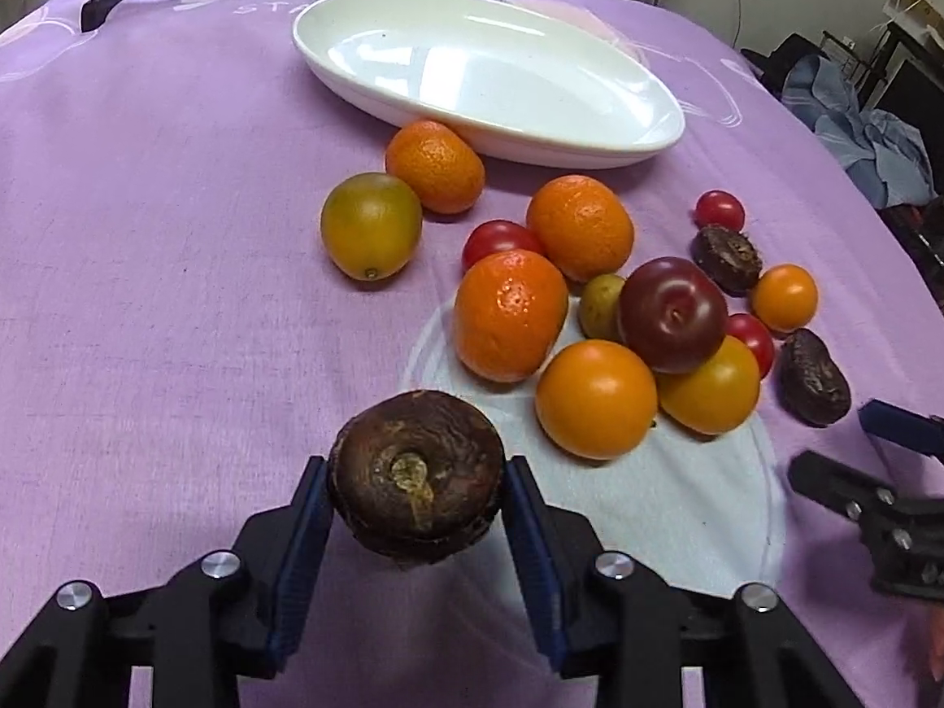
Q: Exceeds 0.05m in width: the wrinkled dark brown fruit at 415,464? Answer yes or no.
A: no
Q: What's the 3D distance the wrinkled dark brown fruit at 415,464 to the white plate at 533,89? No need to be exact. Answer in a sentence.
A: The actual distance between the wrinkled dark brown fruit at 415,464 and the white plate at 533,89 is close to 0.29m.
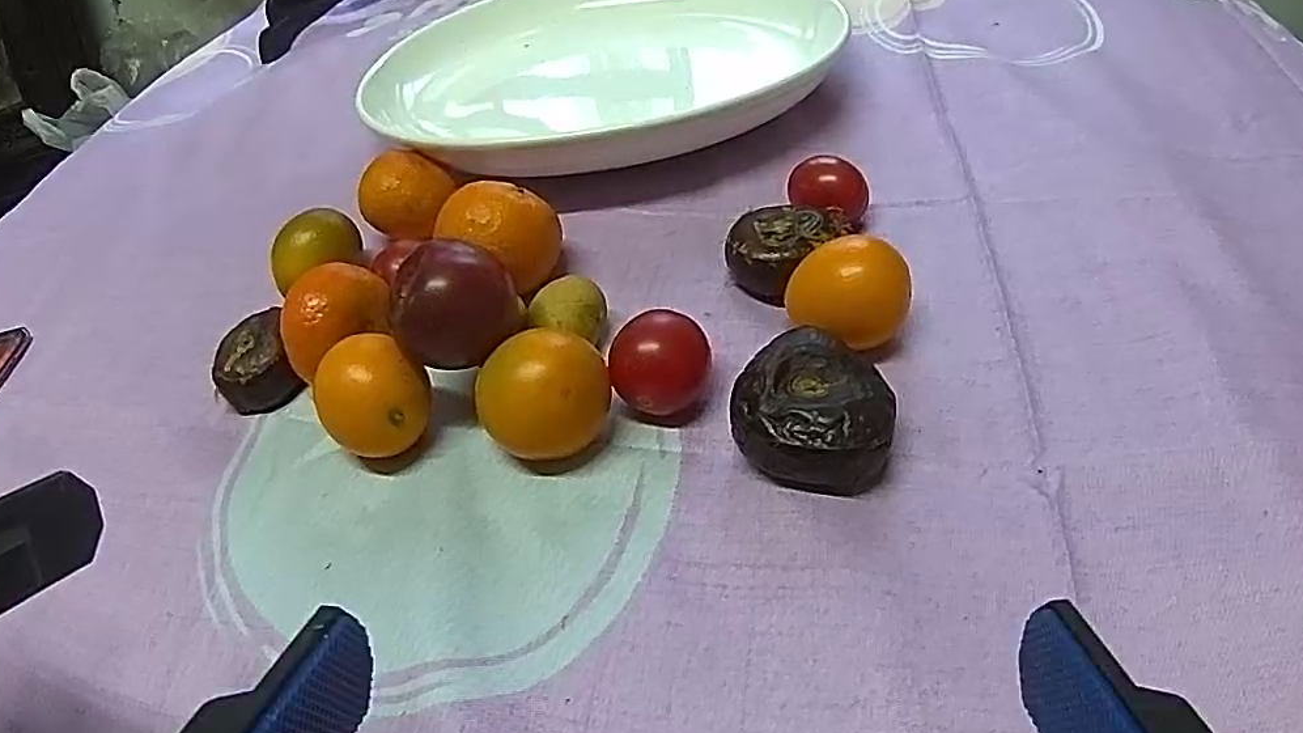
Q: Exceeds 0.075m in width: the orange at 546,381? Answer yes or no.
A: no
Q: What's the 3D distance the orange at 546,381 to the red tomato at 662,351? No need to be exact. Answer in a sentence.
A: The actual distance between the orange at 546,381 and the red tomato at 662,351 is close to 0.03m.
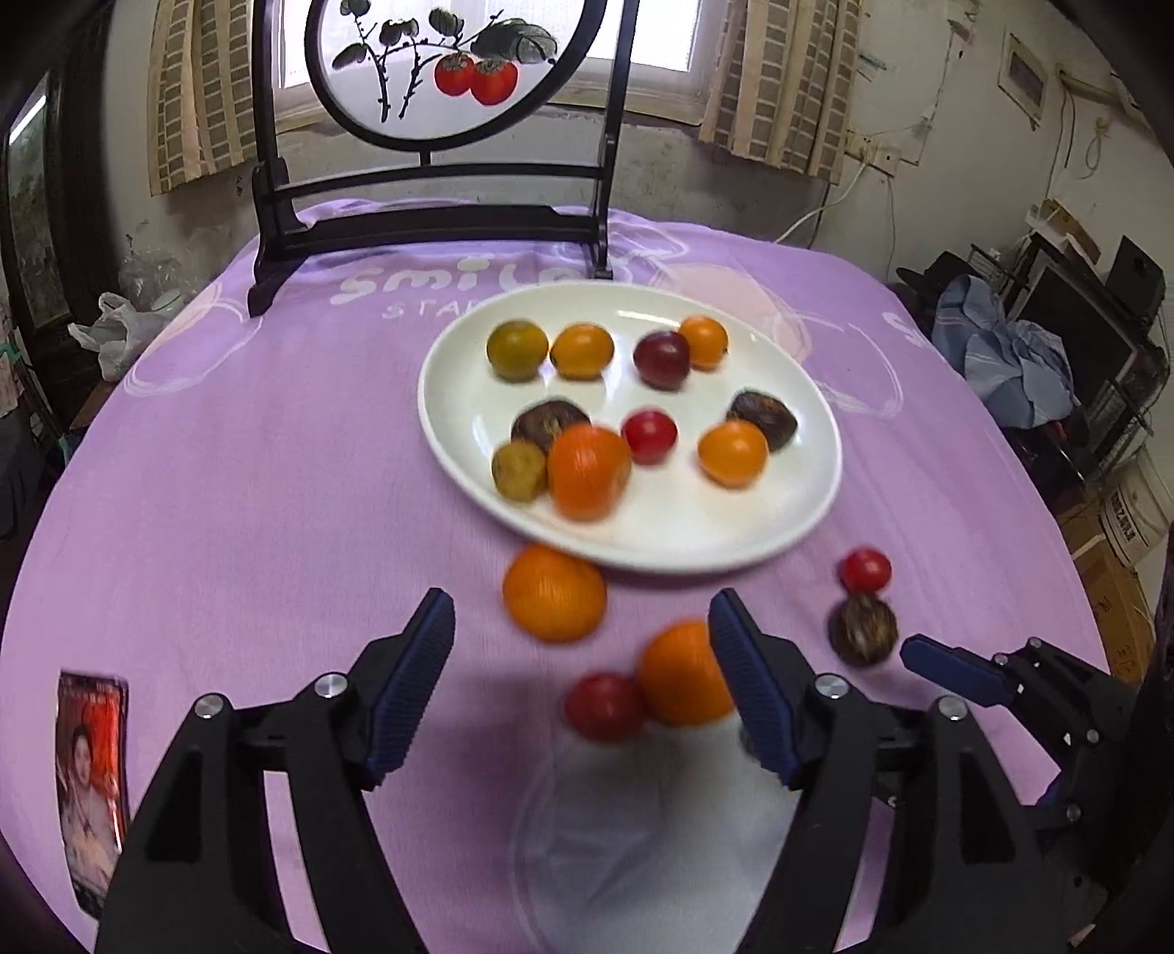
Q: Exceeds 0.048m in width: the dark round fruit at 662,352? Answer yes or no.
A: no
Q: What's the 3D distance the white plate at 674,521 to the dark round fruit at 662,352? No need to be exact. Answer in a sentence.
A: The actual distance between the white plate at 674,521 and the dark round fruit at 662,352 is close to 0.11m.
